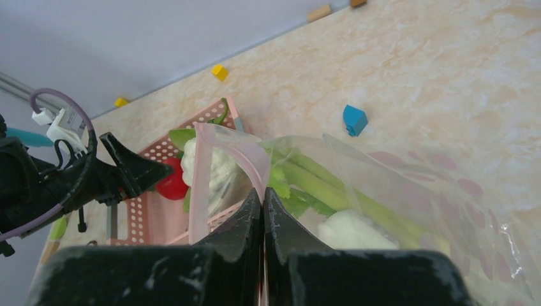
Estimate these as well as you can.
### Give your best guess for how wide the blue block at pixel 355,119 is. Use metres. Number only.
0.037

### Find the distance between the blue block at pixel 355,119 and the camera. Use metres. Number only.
0.405

